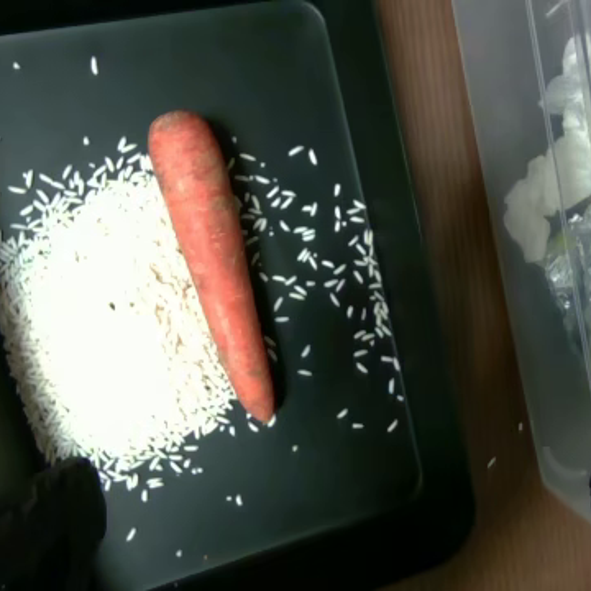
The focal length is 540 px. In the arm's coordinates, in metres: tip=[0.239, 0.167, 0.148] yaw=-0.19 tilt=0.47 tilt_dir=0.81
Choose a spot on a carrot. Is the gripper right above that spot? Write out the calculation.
Carrot: at (184, 148)
Going straight down, the gripper lands at: (256, 354)
Gap right in the picture ≈ -0.030 m
Gap up in the picture ≈ 0.086 m
Picture right, in the arm's axes = (cos(yaw), sin(yaw)) = (cos(-0.19), sin(-0.19)) = (0.982, -0.189)
Picture up, in the arm's axes = (-sin(yaw), cos(yaw)) = (0.189, 0.982)
Move = gap right * picture right + gap up * picture up = -0.030 * (0.982, -0.189) + 0.086 * (0.189, 0.982) = (-0.013, 0.090) m
Goal = tip + move = (0.239, 0.167) + (-0.013, 0.090) = (0.226, 0.257) m
Length of the move = sqrt((-0.013)^2 + 0.090^2) = 0.091 m
Lined up (within 0.02 m)? 0.091 >= 0.02, so no
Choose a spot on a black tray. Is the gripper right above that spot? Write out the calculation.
Black tray: at (352, 516)
Going straight down, the gripper lands at: (256, 354)
Gap right in the picture ≈ 0.048 m
Gap up in the picture ≈ -0.087 m
Picture right, in the arm's axes = (cos(yaw), sin(yaw)) = (cos(-0.19), sin(-0.19)) = (0.982, -0.189)
Picture up, in the arm's axes = (-sin(yaw), cos(yaw)) = (0.189, 0.982)
Move = gap right * picture right + gap up * picture up = 0.048 * (0.982, -0.189) + (-0.087) * (0.189, 0.982) = (0.031, -0.095) m
Goal = tip + move = (0.239, 0.167) + (0.031, -0.095) = (0.270, 0.072) m
Length of the move = sqrt(0.031^2 + (-0.095)^2) = 0.100 m
Lined up (within 0.02 m)? 0.100 >= 0.02, so no
